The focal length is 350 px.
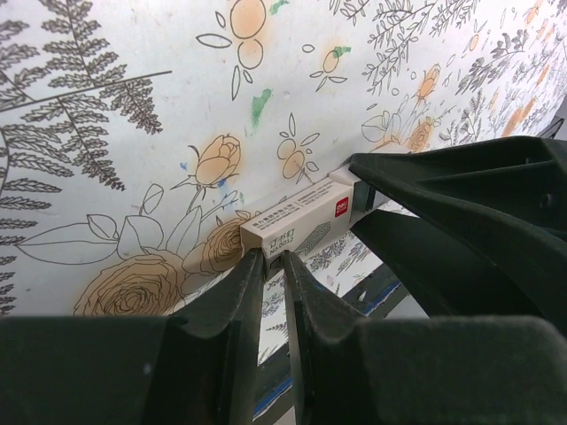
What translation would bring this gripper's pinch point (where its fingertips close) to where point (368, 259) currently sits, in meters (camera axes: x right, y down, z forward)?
(0.073, 0.016, 0.118)

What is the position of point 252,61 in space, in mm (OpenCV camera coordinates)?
(-8, -47, 106)

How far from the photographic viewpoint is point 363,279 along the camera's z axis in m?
0.29

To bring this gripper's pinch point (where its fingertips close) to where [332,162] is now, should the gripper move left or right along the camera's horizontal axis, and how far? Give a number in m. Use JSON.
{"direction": "right", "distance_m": 0.028}

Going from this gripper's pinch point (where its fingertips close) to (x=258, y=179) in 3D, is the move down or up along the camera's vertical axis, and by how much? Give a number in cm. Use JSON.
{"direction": "up", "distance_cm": 3.2}

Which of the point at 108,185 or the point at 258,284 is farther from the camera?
the point at 258,284

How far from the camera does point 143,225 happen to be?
109mm

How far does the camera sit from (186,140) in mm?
104

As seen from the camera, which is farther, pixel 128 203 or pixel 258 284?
pixel 258 284

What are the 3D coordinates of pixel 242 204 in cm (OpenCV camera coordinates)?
(-1.3, -0.5, 13.5)

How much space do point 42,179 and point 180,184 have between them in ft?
0.12

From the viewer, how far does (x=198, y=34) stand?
91 millimetres

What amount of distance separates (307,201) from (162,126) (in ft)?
0.24

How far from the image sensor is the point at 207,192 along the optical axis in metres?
0.12

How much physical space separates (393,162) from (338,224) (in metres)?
0.04

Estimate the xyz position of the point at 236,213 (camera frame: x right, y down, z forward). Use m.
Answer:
(-0.015, -0.001, 0.136)

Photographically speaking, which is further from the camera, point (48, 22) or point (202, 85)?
point (202, 85)

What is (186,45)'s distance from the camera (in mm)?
90

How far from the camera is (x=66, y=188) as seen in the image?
0.09 m

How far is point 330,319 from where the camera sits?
7.6 cm

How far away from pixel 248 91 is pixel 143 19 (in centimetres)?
3.9

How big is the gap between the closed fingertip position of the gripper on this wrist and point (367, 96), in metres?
0.08

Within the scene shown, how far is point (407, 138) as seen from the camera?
0.21 meters

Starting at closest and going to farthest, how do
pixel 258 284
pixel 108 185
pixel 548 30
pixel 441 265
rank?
pixel 108 185
pixel 258 284
pixel 441 265
pixel 548 30

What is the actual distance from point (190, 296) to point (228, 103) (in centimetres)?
7.8

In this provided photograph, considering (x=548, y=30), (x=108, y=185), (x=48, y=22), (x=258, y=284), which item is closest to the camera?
(x=48, y=22)

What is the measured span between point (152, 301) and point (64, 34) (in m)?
0.09
